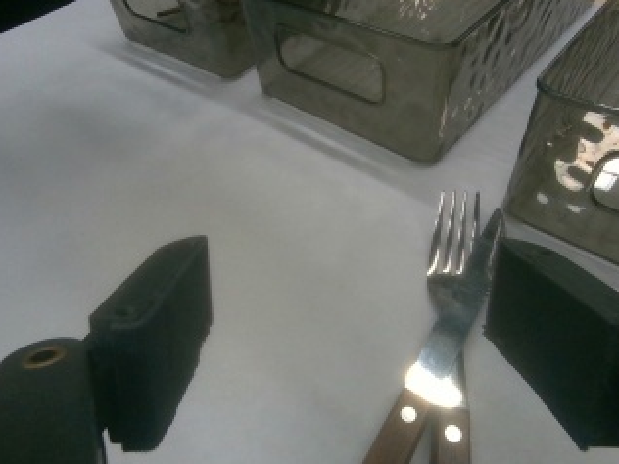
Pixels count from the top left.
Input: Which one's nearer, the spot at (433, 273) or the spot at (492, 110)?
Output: The spot at (433, 273)
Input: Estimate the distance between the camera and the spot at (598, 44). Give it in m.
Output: Roughly 0.222 meters
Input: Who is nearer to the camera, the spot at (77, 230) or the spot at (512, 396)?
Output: The spot at (512, 396)
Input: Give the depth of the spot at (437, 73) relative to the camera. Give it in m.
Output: Roughly 0.206 meters
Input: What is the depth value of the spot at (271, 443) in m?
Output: Roughly 0.169 meters
